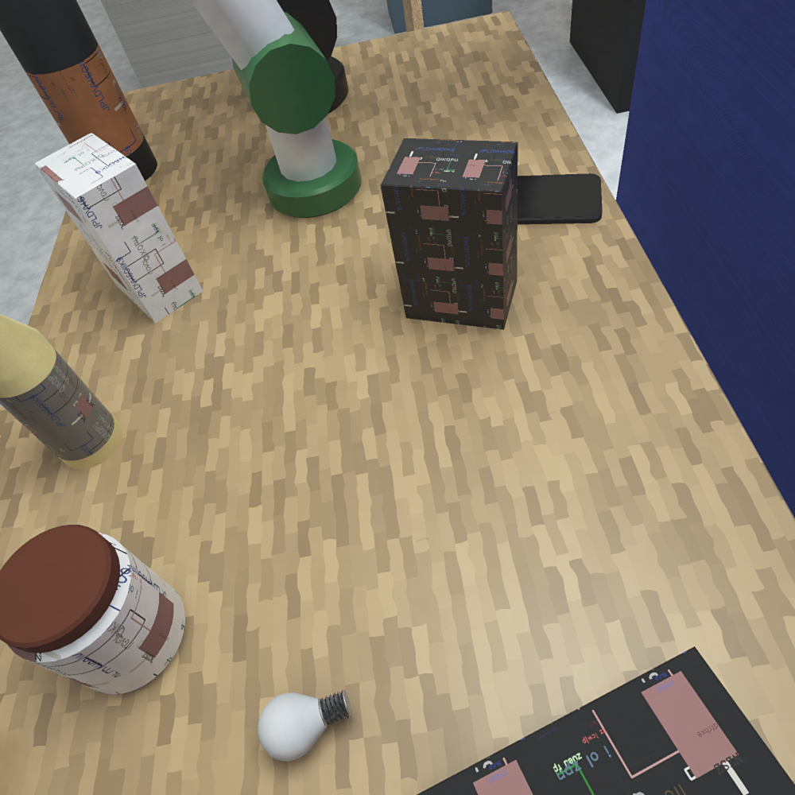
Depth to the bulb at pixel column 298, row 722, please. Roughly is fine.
0.38 m
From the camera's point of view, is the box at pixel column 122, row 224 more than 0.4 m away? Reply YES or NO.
YES
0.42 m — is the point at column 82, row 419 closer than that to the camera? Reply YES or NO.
NO
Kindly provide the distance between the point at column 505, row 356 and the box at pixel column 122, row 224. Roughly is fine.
0.37 m
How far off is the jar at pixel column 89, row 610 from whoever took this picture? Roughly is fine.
0.36 m
